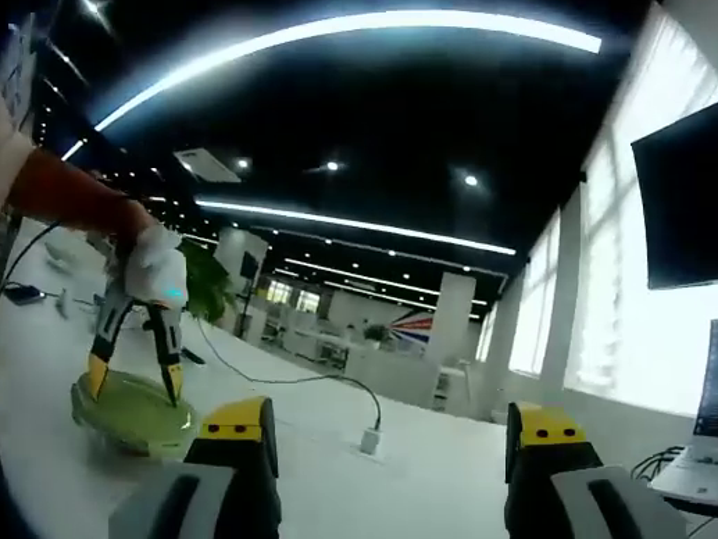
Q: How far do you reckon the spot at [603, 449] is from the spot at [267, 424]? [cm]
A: 155.6
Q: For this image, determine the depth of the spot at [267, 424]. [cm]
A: 9.0
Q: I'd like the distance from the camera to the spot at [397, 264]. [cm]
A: 559.0
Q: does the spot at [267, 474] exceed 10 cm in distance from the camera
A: No
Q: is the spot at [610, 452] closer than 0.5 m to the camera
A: No
